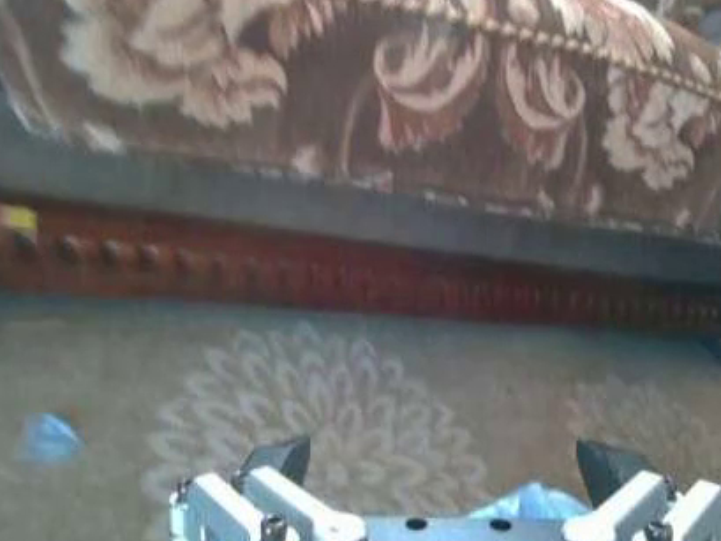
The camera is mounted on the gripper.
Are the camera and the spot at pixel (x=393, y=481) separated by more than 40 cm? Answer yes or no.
yes
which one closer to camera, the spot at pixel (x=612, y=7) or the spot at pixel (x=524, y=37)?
the spot at pixel (x=524, y=37)
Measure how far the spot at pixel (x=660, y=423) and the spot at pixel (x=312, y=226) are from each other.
72.7 cm
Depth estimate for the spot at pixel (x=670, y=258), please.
100.6 cm
